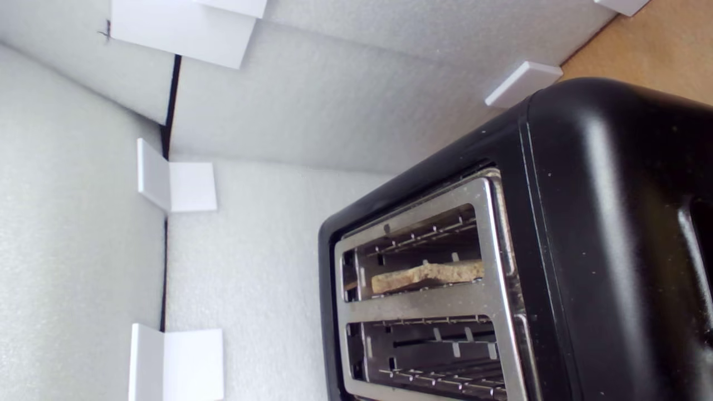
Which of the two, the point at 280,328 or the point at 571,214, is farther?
the point at 280,328

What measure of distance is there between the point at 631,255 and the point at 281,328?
14.40 inches

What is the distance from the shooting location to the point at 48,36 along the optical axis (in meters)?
0.347

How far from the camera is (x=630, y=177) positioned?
0.595 ft

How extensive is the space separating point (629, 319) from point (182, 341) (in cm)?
37.7

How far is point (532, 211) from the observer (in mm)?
218

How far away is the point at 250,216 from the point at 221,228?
3.9 cm

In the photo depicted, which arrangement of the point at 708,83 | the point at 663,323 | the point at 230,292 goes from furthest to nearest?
the point at 230,292 → the point at 708,83 → the point at 663,323

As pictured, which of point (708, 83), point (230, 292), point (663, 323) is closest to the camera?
point (663, 323)

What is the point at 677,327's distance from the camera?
16.5 centimetres

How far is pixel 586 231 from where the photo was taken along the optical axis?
0.191m

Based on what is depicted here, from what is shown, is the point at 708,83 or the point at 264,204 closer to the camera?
the point at 708,83

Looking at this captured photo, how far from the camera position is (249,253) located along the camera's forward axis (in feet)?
1.611

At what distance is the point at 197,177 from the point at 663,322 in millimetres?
465

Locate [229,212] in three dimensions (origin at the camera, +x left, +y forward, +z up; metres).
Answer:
(0.139, 0.504, -0.003)

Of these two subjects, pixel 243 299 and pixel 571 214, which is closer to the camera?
pixel 571 214

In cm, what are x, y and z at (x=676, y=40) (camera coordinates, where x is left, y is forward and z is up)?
(-29.4, 36.0, 15.0)

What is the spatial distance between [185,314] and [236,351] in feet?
0.212

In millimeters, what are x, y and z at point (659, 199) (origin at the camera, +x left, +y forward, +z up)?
(-135, 179, 5)

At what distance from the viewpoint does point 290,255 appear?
1.676ft

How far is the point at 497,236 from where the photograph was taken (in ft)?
0.786

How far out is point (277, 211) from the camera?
0.530 metres
